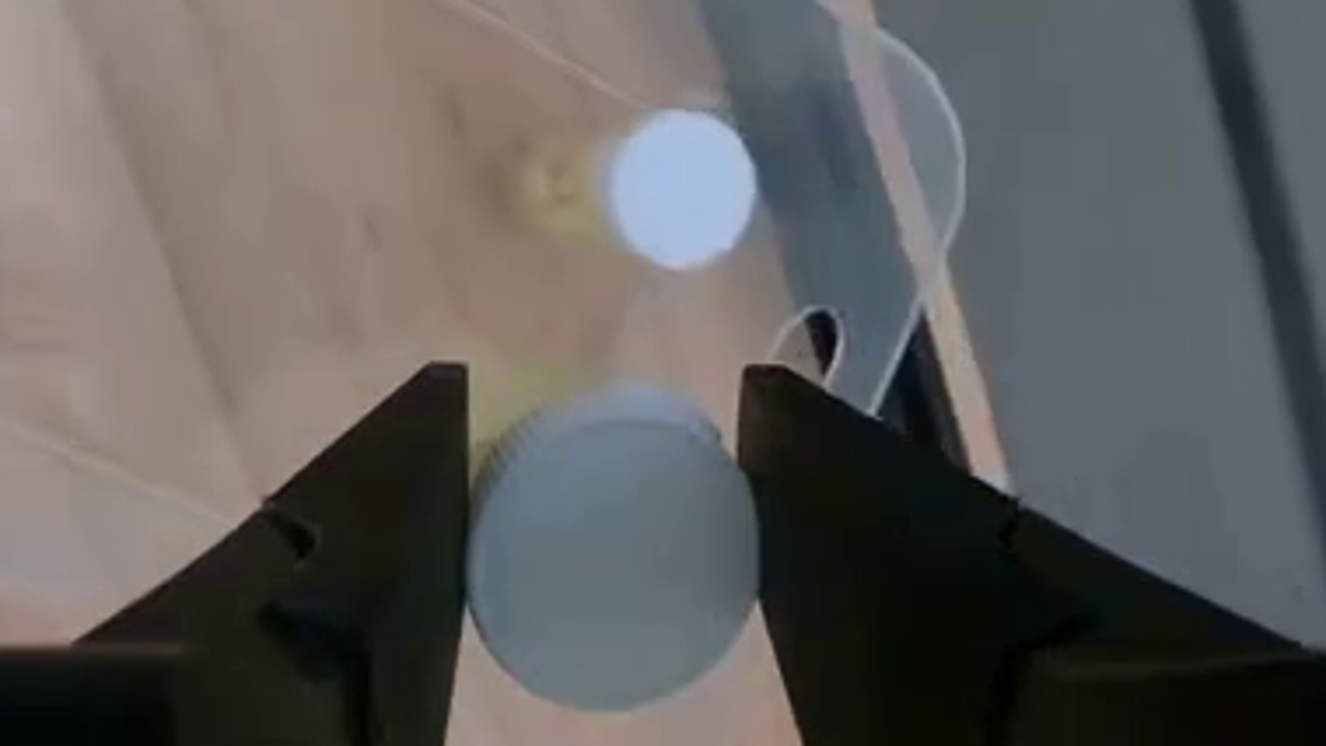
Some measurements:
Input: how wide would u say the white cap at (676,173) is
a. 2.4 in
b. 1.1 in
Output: b
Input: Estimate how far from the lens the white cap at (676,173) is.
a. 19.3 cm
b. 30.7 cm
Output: a
